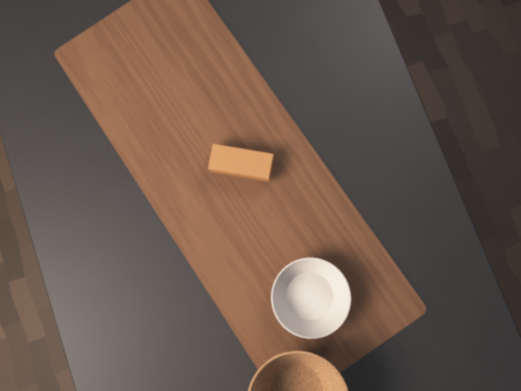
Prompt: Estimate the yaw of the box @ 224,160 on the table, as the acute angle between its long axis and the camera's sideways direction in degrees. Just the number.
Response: 10

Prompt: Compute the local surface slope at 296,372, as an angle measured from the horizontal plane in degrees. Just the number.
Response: 0

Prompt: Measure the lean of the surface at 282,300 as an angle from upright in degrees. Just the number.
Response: 37

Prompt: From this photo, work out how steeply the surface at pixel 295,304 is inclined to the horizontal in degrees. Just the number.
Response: 0

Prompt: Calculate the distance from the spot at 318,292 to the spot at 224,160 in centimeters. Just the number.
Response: 21.2

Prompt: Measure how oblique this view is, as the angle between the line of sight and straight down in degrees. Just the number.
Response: 8

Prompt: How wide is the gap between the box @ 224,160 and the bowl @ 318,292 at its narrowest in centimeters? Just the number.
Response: 11.1

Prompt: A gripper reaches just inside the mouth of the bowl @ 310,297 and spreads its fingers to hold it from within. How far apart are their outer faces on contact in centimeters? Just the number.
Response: 9.6

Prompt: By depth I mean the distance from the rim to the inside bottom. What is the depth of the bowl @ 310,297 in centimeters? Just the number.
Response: 2.5

